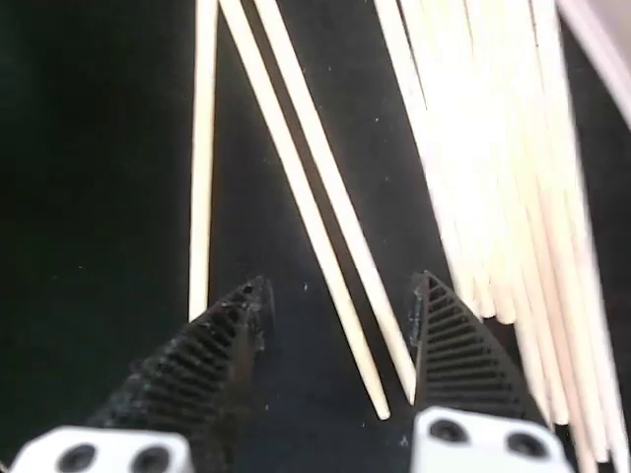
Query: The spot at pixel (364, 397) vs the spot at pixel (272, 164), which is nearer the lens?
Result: The spot at pixel (272, 164)
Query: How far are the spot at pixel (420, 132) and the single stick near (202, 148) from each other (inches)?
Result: Approximately 2.7 inches
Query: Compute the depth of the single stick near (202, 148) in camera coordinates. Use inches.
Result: Approximately 5.6 inches
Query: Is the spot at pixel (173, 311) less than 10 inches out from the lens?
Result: Yes
